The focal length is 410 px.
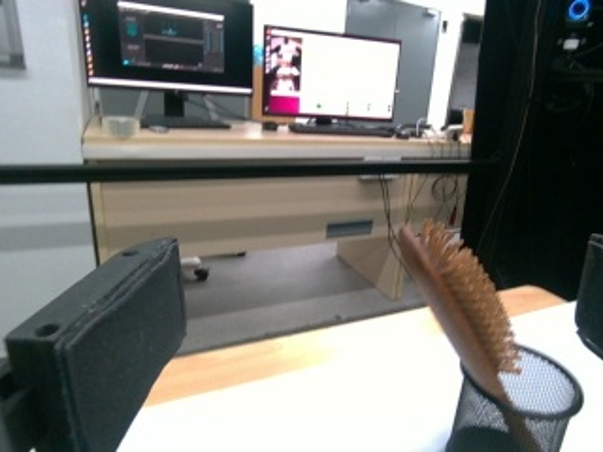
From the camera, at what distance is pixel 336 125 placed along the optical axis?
6.148ft

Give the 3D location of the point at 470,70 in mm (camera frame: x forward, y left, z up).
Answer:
(4967, -2126, 1960)

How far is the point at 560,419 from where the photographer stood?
26.8cm

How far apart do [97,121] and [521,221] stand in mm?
1585

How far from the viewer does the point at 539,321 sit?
1.869ft

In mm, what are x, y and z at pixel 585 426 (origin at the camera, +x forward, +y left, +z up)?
(381, -282, -200)

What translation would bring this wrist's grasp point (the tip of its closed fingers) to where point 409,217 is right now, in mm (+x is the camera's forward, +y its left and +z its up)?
(1652, -459, 45)

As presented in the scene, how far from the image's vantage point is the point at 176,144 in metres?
1.30

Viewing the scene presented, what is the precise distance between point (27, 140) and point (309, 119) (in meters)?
1.04

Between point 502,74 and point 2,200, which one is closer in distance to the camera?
point 2,200

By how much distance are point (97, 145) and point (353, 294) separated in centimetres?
119.8

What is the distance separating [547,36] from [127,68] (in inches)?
58.37

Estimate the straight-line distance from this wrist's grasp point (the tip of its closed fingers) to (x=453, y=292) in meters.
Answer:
0.16

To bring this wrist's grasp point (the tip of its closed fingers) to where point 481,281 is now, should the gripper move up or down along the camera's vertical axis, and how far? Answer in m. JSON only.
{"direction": "down", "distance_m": 0.029}

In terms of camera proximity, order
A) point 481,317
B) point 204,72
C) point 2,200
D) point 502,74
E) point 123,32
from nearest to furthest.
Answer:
point 481,317, point 2,200, point 502,74, point 123,32, point 204,72

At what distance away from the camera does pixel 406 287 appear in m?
1.94

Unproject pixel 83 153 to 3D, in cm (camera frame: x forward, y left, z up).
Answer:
(121.6, 61.6, 20.7)

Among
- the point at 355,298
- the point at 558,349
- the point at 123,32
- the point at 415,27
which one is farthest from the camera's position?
the point at 415,27

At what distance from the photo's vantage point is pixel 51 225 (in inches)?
49.25

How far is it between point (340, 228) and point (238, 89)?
71.8cm

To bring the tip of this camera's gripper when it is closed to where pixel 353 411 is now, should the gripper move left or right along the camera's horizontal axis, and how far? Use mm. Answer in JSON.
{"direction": "right", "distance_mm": 32}

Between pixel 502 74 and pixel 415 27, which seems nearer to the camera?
pixel 502 74

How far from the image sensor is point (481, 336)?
0.825 feet

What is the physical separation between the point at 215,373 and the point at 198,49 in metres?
1.47

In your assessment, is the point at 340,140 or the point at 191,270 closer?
the point at 340,140

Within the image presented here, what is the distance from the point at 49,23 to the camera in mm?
1106

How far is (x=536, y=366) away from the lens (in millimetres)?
327
